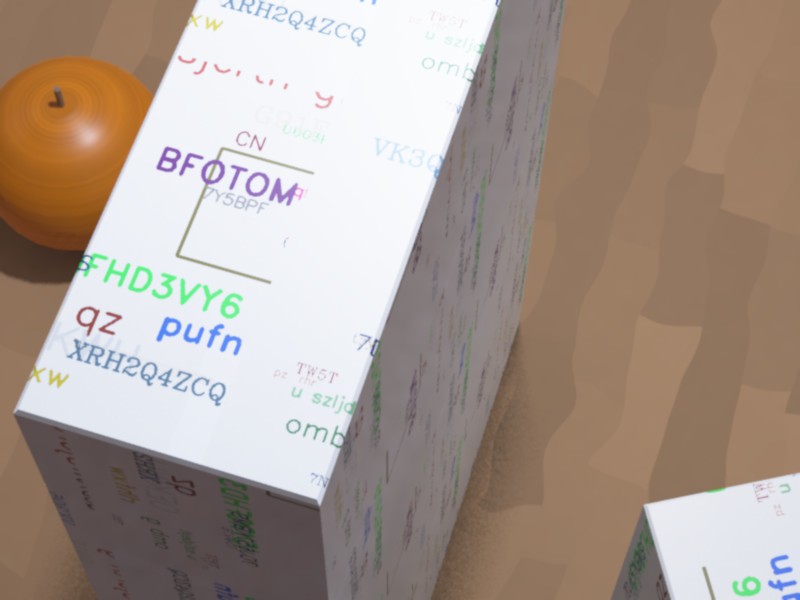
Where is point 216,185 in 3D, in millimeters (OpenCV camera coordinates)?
(-34, -22, 348)

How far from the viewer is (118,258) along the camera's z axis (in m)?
0.341

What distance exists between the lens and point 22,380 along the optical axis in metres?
0.672

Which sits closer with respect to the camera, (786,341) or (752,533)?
(752,533)

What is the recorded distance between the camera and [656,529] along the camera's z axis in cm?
44.7

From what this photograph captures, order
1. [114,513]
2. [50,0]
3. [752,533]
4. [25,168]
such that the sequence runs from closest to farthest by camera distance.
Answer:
[114,513] → [752,533] → [25,168] → [50,0]

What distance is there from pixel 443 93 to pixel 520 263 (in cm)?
25.6

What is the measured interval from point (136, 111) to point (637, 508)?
0.741ft

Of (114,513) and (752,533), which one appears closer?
(114,513)

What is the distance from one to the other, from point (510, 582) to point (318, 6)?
31.8cm

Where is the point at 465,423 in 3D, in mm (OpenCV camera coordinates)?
(20, 38, 573)

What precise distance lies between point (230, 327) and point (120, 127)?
330 mm

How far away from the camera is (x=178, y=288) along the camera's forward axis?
33.8 cm

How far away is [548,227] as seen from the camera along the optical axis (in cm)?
70.2

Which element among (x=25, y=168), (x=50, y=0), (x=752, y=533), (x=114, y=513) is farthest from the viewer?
(x=50, y=0)

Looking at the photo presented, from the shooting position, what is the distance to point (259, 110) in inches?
13.99

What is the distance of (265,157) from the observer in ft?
1.150

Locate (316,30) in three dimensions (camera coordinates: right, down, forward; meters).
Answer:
(-0.016, -0.053, 0.364)

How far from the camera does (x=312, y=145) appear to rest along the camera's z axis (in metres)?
0.352

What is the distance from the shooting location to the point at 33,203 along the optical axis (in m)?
0.650

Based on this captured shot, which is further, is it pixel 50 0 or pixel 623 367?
pixel 50 0

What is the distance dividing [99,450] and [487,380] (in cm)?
29.3
